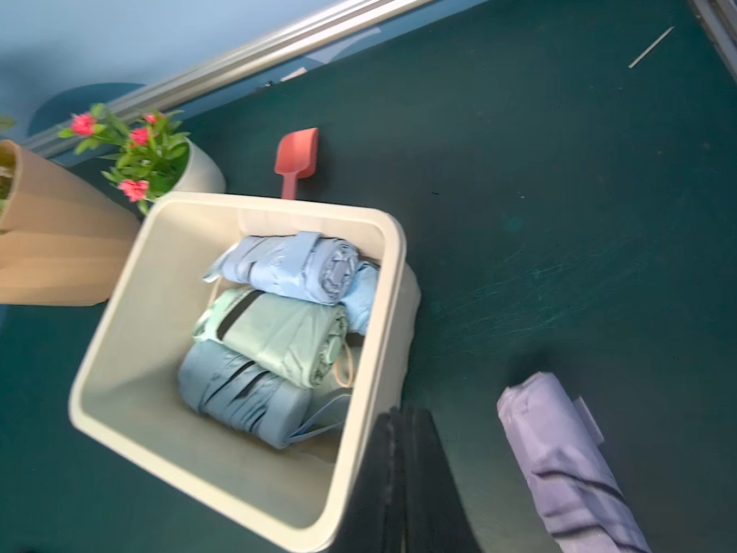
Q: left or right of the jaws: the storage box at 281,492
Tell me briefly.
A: The storage box at 281,492 lies to the gripper's left.
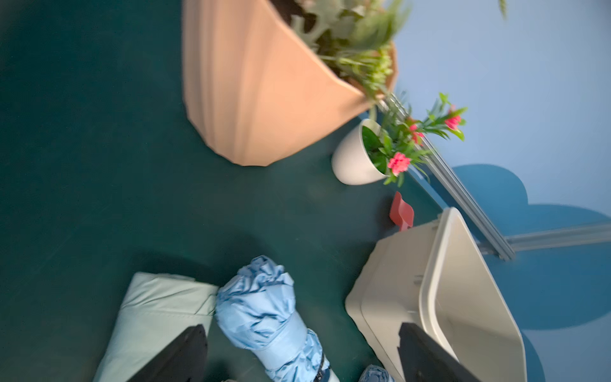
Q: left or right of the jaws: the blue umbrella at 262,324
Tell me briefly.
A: The blue umbrella at 262,324 lies to the gripper's left.
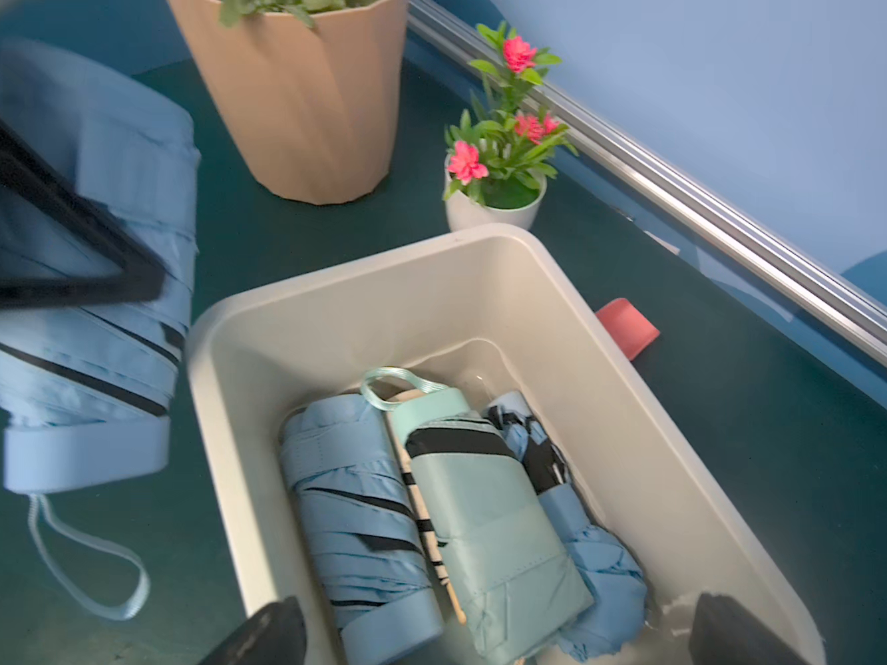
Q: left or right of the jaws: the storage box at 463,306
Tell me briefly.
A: The storage box at 463,306 lies to the gripper's left.
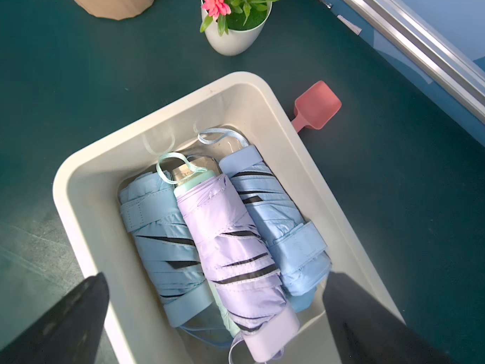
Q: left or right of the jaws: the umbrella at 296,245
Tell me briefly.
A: The umbrella at 296,245 lies to the gripper's right.
